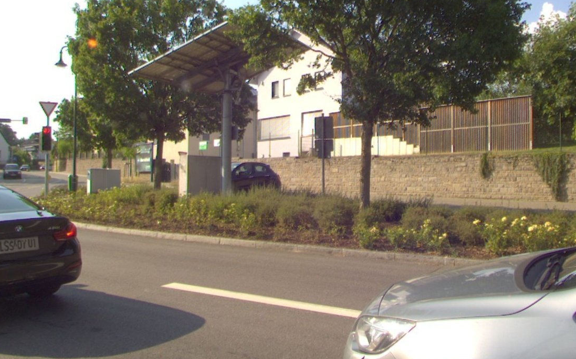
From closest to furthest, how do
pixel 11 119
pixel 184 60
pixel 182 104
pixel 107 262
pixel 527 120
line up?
pixel 107 262 → pixel 184 60 → pixel 182 104 → pixel 527 120 → pixel 11 119

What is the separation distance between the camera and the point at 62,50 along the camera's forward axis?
22.8 metres

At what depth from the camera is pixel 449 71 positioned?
11.4m

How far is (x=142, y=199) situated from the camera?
16.4 meters

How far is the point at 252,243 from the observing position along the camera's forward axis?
1028 centimetres

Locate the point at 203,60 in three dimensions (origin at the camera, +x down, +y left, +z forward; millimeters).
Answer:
(-3303, 2417, 14860)

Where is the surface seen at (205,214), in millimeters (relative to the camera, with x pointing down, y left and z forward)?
(840, 2058, 12971)

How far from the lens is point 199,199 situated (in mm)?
13431

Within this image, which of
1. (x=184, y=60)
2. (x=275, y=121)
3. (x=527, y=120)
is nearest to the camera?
(x=184, y=60)

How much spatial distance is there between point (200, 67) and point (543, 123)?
59.8ft

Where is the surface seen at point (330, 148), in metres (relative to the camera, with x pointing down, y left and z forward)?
(-0.85, -1.18, 14.24)

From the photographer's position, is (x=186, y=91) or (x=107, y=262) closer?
(x=107, y=262)

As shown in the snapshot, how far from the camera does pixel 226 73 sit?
15.1 metres

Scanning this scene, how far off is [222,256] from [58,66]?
17164 millimetres

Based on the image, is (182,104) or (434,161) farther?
(434,161)

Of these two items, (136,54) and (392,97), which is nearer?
(392,97)

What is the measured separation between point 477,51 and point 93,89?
13.1 m

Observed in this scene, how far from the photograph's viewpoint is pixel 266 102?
143 ft

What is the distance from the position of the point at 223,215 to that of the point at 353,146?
70.4 feet

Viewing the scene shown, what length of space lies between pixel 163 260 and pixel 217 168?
753 centimetres

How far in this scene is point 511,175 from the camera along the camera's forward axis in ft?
73.1

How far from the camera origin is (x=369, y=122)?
38.0ft

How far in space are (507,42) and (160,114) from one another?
12.8 m
